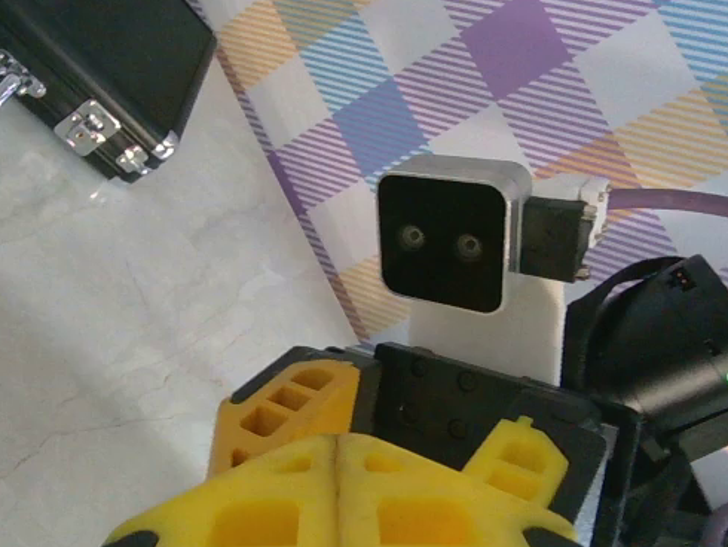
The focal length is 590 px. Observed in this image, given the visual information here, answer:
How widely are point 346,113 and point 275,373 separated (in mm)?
580

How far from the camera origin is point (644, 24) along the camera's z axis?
1.944 ft

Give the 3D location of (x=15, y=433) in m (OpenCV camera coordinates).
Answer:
(-0.174, 0.080, 0.283)

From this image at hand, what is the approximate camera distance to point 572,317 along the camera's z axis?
0.795ft

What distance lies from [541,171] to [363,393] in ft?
1.749

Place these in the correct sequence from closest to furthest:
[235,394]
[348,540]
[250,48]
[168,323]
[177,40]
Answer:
1. [348,540]
2. [235,394]
3. [168,323]
4. [177,40]
5. [250,48]

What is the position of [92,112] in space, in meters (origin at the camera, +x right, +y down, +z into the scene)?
(-0.177, -0.105, 0.366)

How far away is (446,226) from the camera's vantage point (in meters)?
0.168

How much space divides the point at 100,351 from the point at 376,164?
435 mm

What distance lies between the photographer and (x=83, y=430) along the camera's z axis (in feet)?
1.042

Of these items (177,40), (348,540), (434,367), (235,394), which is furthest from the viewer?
(177,40)

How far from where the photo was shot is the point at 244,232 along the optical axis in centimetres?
56.0

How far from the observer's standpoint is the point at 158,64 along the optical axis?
0.418 meters

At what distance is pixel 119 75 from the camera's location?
14.56 inches

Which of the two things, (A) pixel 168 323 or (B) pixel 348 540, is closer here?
(B) pixel 348 540

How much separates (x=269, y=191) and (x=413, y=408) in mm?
494

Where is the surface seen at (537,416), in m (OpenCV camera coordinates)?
(0.044, 0.036, 0.153)

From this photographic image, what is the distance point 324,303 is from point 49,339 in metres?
0.346

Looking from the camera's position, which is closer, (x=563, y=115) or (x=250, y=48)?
(x=563, y=115)

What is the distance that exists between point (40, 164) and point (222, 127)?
0.870 ft

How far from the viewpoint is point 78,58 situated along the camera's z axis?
0.346 meters

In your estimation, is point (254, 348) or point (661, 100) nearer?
point (254, 348)

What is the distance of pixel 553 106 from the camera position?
0.632 metres
